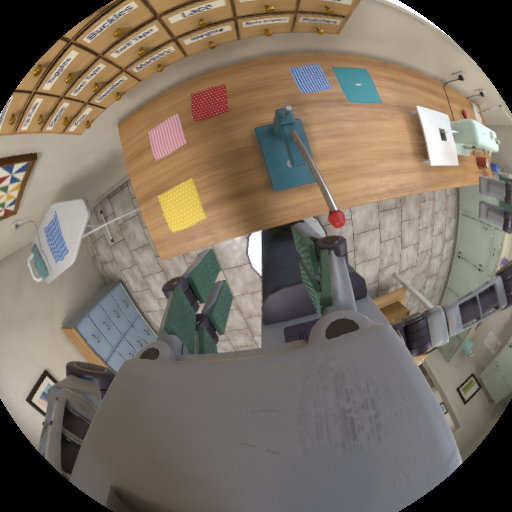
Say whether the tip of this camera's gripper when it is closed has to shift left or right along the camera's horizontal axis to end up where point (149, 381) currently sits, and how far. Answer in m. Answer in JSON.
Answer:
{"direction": "left", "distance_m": 0.030}

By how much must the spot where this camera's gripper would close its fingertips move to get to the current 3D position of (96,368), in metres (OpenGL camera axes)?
(-0.283, -0.184, -0.044)

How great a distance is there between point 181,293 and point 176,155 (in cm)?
62.4

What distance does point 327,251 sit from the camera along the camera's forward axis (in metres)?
0.07

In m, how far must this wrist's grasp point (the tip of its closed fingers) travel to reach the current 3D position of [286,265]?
0.44

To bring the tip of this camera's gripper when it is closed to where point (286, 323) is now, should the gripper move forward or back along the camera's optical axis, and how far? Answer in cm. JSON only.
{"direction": "forward", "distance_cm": 34.1}

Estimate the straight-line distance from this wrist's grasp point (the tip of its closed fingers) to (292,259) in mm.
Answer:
472

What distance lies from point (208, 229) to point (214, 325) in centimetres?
55.4

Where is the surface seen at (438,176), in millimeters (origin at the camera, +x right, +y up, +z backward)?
(905, 394, -469)

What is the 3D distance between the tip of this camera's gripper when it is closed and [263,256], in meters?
0.64

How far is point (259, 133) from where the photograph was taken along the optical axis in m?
0.47

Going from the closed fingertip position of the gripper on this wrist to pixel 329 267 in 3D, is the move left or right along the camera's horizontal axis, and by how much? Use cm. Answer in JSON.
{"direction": "right", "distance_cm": 2.5}

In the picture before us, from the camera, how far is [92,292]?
1474mm

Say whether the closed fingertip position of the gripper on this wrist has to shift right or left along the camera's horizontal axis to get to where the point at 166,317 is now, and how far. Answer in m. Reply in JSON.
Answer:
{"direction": "left", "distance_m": 0.039}

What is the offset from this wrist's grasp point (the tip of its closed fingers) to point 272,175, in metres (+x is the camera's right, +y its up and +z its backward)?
(0.050, 0.271, -0.394)

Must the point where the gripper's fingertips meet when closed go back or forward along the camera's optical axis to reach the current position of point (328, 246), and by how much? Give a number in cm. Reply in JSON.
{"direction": "back", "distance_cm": 5.2}

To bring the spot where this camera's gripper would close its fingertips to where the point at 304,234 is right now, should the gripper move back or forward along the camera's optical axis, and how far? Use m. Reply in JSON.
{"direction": "back", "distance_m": 0.027}

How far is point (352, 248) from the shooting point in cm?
145.8

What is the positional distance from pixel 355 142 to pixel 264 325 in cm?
70.0

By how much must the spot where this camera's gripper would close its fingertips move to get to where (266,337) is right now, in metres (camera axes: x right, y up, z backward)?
(0.026, -0.207, -0.315)
